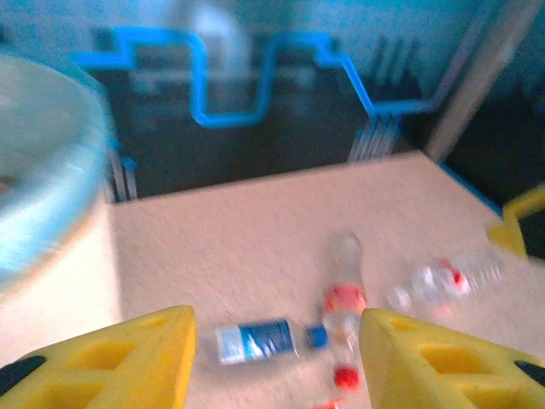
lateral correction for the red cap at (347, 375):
right
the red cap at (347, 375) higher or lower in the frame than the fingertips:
lower
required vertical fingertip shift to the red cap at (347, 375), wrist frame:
down: 29.3 cm
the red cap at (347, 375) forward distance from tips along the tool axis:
19.5 cm
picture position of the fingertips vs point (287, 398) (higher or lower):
higher
